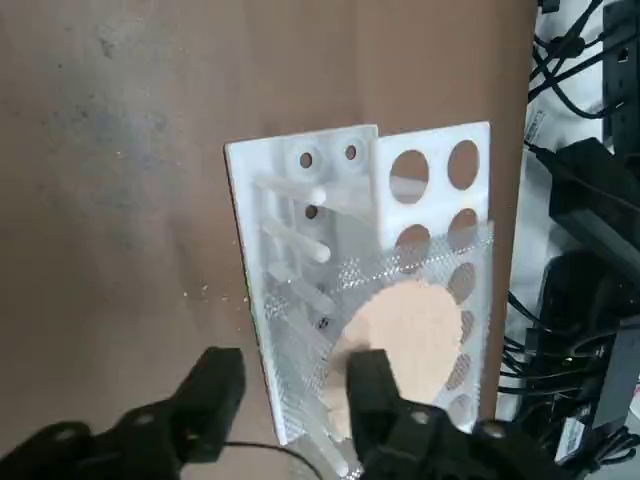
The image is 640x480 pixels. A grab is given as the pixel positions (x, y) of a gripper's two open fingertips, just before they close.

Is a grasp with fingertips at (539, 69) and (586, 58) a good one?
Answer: Yes

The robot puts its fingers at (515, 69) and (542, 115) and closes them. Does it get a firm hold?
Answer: No

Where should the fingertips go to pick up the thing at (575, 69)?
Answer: [[540, 55], [574, 86]]

